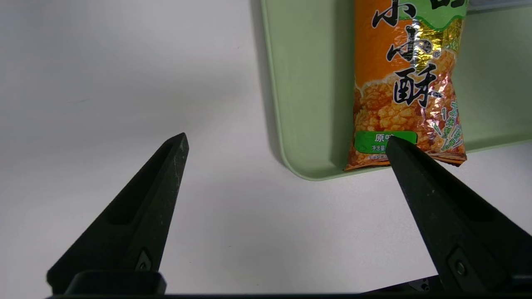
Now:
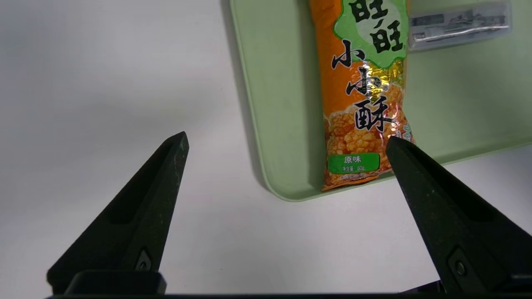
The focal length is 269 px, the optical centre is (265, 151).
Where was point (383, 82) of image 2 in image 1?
[434, 47]
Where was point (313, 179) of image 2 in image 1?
[336, 156]
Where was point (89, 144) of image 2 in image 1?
[87, 104]
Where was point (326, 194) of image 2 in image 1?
[349, 174]
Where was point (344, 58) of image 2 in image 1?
[389, 14]
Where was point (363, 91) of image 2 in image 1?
[408, 57]
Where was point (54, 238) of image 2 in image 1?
[52, 204]
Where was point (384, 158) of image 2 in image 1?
[422, 138]
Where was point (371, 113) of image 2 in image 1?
[415, 84]
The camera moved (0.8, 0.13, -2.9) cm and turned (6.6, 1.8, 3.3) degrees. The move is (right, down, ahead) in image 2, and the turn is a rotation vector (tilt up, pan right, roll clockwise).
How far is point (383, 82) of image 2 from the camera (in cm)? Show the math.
Same point in image 1: (434, 47)
Lens distortion: small
With the camera's turn undone = (434, 47) rotated by (-6.6, -1.8, -3.3) degrees = (411, 74)
Parallax in x = 411 - 383 = 28 px
Pixels from centre = 411 - 265 = 146 px
Depth = (focal length * move right - pixels from centre * move ahead) / parallax = (269 * 0.8 - 146 * (-2.9)) / 28 = (215.2 - (-423.4)) / 28 = 638.6 / 28 = 22.8 cm
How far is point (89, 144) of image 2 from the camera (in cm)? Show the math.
Same point in image 1: (87, 104)
Lens distortion: small
With the camera's turn undone = (87, 104) rotated by (-6.6, -1.8, -3.3) degrees = (75, 145)
Parallax in x = 75 - 89 = -14 px
Pixels from centre = 75 - 265 = -190 px
Depth = (focal length * move right - pixels from centre * move ahead) / parallax = (269 * 0.8 - (-190) * (-2.9)) / (-14) = (215.2 - 551) / (-14) = -335.8 / (-14) = 24.0 cm
